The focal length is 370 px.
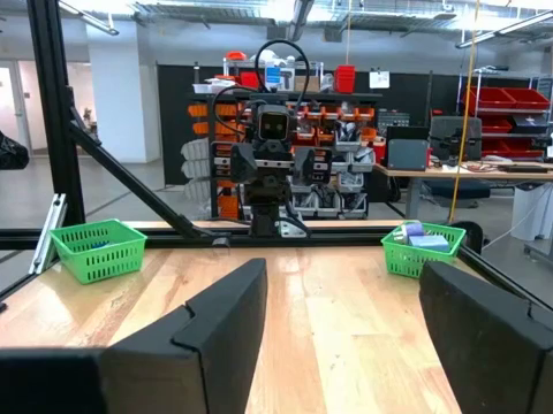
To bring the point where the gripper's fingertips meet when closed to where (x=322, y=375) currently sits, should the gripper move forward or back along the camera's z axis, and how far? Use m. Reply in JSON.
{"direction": "forward", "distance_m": 0.266}

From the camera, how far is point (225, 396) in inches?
2.81

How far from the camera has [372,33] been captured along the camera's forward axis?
4853 millimetres

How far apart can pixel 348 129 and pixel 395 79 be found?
307.8cm

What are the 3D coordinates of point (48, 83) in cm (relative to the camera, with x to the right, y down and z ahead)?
(-39.2, -21.4, 67.4)

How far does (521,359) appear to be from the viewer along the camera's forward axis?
0.194ft

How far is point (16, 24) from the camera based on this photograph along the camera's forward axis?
469.1cm

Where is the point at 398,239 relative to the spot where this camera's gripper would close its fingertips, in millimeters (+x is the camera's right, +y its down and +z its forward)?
(192, 38, 525)

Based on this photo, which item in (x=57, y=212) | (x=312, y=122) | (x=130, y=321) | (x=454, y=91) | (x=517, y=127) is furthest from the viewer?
(x=454, y=91)

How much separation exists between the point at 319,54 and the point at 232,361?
5.320 meters

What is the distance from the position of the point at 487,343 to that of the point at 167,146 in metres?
4.846

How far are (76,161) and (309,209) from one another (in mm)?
1754

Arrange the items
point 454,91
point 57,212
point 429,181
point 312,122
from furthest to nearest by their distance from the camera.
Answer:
point 454,91, point 429,181, point 312,122, point 57,212

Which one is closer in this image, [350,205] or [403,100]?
[350,205]

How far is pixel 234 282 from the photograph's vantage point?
8.8cm

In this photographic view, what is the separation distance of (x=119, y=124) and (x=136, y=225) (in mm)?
4789

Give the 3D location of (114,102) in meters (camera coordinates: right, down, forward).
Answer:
(-2.115, -1.371, 5.073)

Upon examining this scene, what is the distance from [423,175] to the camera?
7.214 feet

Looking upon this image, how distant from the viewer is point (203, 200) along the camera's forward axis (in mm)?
3029

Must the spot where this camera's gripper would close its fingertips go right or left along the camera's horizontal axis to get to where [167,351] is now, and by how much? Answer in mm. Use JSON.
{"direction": "left", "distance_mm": 36}

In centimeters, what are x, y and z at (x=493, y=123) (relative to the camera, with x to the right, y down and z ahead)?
(280.7, -108.1, 459.0)

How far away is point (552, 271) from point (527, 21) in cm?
350.9

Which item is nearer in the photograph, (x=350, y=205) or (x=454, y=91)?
(x=350, y=205)

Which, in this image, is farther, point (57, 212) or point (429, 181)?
point (429, 181)

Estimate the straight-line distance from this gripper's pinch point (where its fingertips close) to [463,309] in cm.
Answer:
3.7

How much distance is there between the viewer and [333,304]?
51.4 cm

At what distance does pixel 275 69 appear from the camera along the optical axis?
2.333 meters
